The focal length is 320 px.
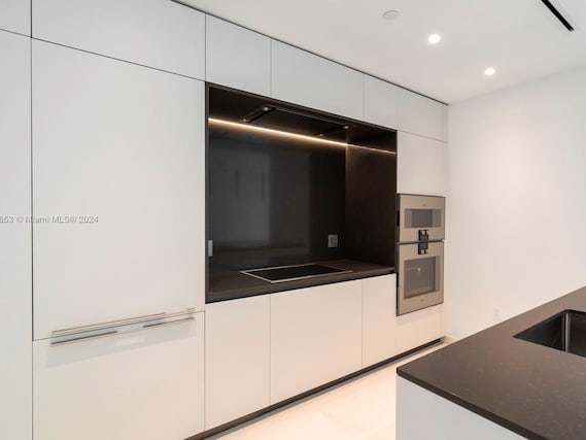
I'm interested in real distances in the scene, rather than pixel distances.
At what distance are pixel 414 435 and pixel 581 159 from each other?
2672 millimetres

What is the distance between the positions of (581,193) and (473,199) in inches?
30.5

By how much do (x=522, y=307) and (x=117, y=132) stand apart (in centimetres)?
329

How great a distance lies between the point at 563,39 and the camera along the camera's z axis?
6.63 ft

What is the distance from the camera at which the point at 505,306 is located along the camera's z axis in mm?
2832

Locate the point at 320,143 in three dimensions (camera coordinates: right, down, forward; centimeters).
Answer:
(26, -73, 302)

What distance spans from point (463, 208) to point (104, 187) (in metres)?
3.00

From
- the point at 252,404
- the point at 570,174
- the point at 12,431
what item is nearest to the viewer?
the point at 12,431

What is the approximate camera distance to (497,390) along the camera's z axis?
746mm

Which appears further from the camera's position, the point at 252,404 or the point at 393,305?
the point at 393,305

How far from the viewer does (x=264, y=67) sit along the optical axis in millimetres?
1954

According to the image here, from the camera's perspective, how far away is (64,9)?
54.1 inches

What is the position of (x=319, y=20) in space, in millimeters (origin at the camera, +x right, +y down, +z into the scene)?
(155, -1157, 1833)

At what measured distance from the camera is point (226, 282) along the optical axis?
81.4 inches

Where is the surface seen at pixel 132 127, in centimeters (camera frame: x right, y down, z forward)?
(-78, -45, 155)

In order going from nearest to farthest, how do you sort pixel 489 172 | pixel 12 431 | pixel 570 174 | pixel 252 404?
pixel 12 431
pixel 252 404
pixel 570 174
pixel 489 172

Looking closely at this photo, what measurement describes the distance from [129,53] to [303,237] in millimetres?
1899

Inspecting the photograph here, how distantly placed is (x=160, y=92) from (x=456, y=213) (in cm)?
282

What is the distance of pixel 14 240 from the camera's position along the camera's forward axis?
1.29 meters

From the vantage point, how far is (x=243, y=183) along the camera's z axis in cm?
252

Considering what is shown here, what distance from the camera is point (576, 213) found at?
2.43m

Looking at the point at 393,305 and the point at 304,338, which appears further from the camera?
the point at 393,305
